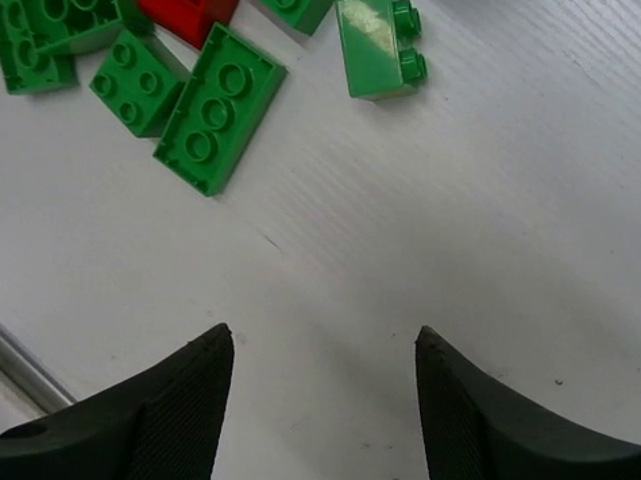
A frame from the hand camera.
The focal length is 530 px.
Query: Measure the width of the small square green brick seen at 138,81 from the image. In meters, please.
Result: 0.034 m
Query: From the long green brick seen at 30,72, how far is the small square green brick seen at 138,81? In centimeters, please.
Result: 7.2 cm
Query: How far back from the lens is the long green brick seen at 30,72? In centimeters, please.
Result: 24.4 cm
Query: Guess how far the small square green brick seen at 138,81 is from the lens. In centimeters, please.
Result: 21.3 cm
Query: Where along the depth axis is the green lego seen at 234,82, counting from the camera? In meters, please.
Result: 0.217 m
